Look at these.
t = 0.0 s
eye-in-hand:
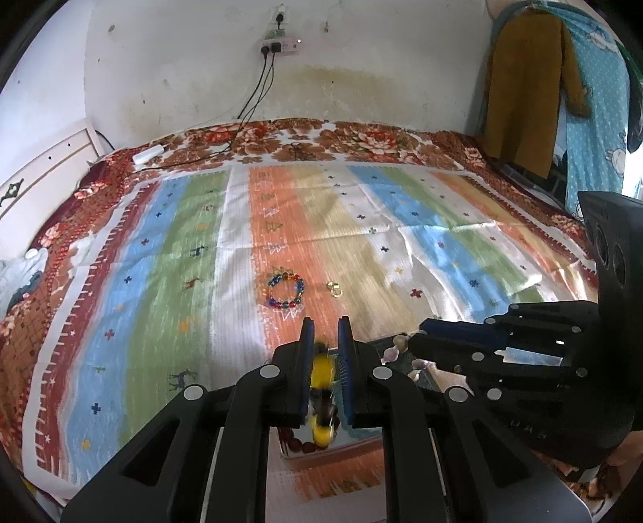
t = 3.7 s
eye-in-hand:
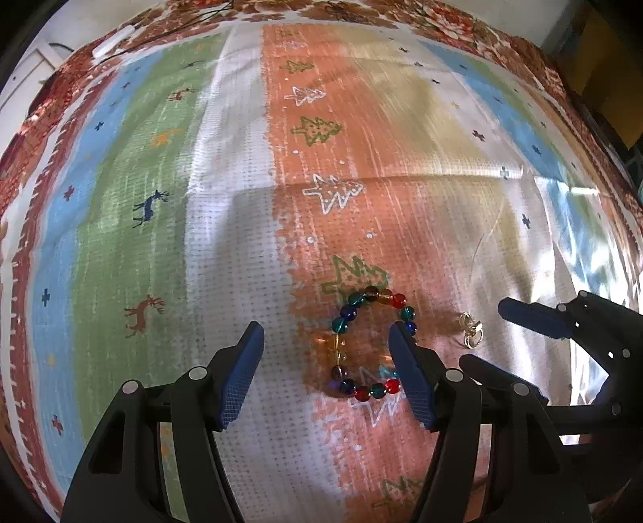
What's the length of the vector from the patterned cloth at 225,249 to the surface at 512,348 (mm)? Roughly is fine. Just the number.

221

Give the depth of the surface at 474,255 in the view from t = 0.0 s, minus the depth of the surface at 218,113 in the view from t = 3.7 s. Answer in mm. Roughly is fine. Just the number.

269

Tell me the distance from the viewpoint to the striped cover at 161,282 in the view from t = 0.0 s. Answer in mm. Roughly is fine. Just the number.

332

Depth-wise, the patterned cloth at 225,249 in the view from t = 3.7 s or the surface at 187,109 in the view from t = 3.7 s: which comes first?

patterned cloth at 225,249 in the view from t = 3.7 s

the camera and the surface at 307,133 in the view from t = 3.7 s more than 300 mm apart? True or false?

false

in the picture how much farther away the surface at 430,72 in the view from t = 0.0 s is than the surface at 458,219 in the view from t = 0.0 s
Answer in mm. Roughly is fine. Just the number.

325

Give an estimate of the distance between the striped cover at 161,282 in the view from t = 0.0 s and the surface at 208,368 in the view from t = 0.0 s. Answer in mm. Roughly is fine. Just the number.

185

